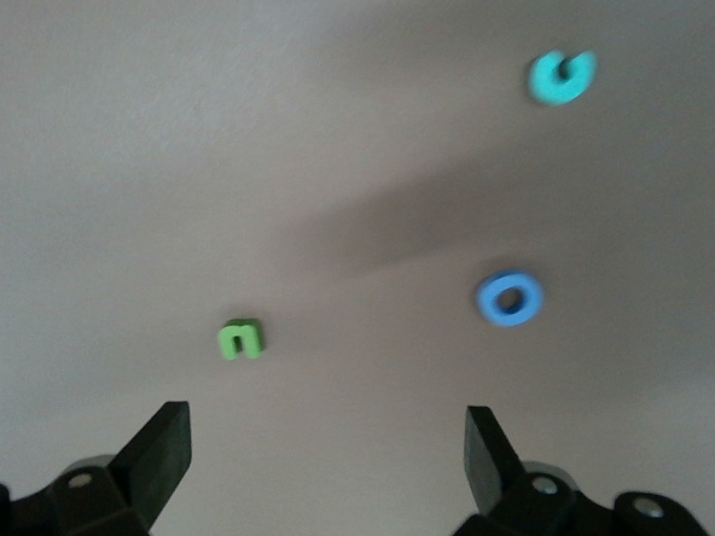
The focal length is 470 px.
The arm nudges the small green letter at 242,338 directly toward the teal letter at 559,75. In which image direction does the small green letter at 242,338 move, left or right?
right
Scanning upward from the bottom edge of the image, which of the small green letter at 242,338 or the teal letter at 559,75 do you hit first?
the small green letter
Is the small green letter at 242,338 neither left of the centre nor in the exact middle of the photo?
no
